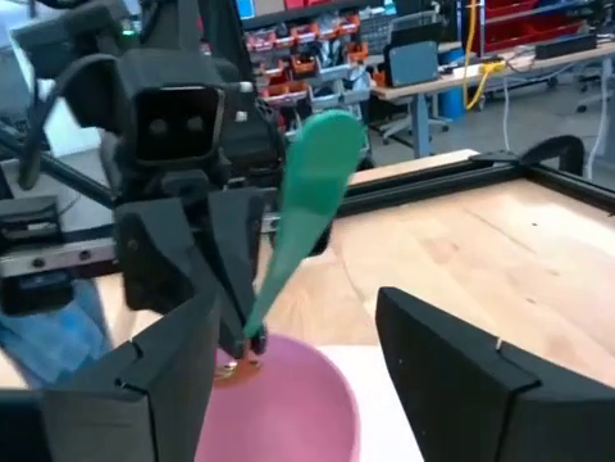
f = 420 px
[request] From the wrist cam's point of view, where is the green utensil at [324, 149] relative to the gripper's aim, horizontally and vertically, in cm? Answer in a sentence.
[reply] The move is 0.5 cm right and 4.0 cm up.
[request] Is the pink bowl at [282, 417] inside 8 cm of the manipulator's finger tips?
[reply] No.
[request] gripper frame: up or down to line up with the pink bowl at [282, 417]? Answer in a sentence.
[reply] For pointing at the pink bowl at [282, 417], the required vertical shift in the gripper frame is down.
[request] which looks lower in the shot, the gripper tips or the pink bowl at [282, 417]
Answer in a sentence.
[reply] The pink bowl at [282, 417] is lower in the shot.
